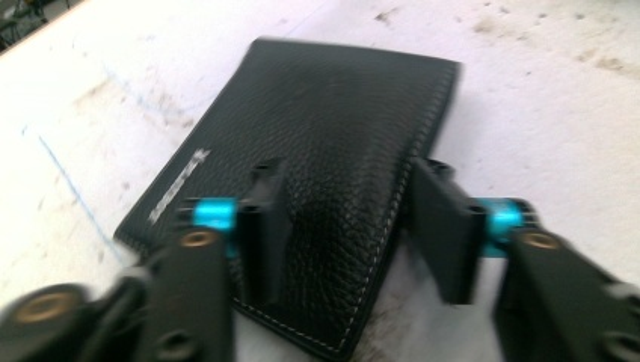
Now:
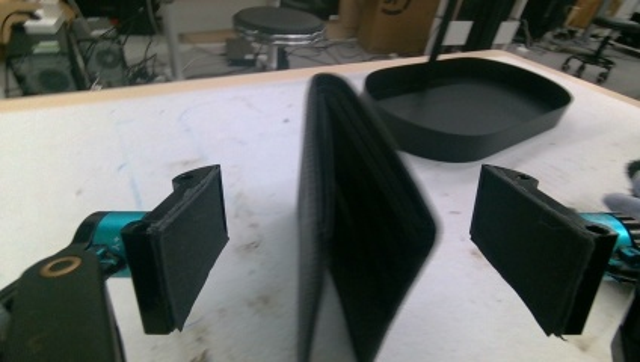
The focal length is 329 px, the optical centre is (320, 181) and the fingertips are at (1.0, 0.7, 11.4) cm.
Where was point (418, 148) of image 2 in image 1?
out of view
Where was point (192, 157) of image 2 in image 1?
[99, 82]
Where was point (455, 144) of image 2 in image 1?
out of view
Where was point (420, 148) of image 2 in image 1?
out of view
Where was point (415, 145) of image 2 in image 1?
out of view
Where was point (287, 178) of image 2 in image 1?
[215, 50]
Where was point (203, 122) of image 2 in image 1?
[99, 38]
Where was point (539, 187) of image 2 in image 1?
out of view
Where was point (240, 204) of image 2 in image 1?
[167, 107]
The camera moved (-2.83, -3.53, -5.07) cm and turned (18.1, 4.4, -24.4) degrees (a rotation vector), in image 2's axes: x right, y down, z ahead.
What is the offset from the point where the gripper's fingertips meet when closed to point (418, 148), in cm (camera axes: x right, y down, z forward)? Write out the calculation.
Match in image 1: out of view, so can't triangulate
Depth by eye ≈ 30.0 cm
Right of the camera = (x - centre x) · depth / focal length = (418 - 320) · 30.0 / 329 = 8.9 cm
Down from the camera = (y - centre y) · depth / focal length = (148 - 181) · 30.0 / 329 = -3.0 cm
Offset = (right, down, depth) - fingertips = (8.9, -3.0, 30.0) - (1.0, 0.7, 11.4) = (7.9, -3.7, 18.6) cm
Between the fingers? no
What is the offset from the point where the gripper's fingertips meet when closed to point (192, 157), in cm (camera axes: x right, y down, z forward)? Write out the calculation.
Match in image 1: (99, 82)
Lens distortion: small
With the camera's turn undone = (99, 82) rotated by (-18.1, -4.4, 24.4) degrees = (120, 100)
Parallax in x = 120 - 192 = -72 px
Pixels from centre = 120 - 320 = -200 px
Depth = (focal length · move right - pixels from centre · move ahead) / parallax = (329 · (-2.83) - (-200) · (-5.07)) / (-72) = (-931.07 - 1014) / (-72) = -1945.07 / (-72) = 27.0 cm
Right of the camera = (x - centre x) · depth / focal length = (192 - 320) · 27.0 / 329 = -10.5 cm
Down from the camera = (y - centre y) · depth / focal length = (157 - 181) · 27.0 / 329 = -2.0 cm
Offset = (right, down, depth) - fingertips = (-10.5, -2.0, 27.0) - (1.0, 0.7, 11.4) = (-11.5, -2.7, 15.6) cm
Between the fingers? no
